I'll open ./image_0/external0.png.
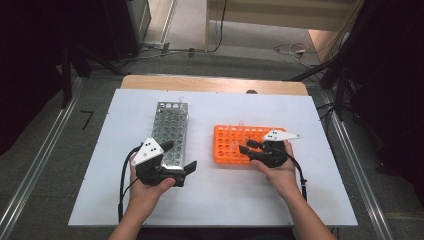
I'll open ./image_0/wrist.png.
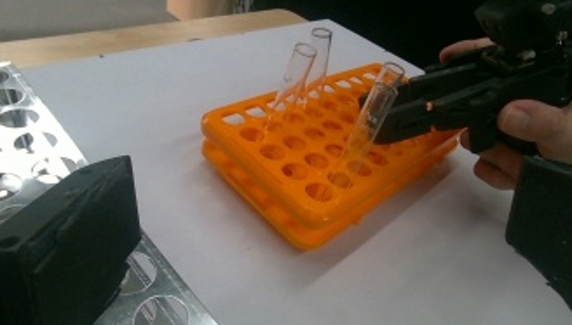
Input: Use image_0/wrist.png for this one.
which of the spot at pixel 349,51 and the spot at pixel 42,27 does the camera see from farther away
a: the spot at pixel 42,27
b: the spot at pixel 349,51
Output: a
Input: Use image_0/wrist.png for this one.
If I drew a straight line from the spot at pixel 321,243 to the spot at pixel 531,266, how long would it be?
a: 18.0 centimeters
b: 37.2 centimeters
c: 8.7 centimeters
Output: a
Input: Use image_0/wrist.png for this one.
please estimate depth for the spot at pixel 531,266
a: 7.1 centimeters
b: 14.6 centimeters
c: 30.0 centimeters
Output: c
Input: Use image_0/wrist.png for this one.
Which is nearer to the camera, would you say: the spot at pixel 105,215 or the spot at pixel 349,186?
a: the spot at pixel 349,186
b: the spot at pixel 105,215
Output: b
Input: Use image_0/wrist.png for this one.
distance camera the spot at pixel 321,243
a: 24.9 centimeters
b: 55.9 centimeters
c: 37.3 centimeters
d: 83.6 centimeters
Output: a
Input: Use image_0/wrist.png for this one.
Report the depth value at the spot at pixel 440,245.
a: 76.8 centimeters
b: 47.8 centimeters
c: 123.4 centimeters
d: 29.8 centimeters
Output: d
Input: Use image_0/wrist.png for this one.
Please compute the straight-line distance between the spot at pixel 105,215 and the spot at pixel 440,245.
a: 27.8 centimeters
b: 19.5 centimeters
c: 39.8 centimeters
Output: a
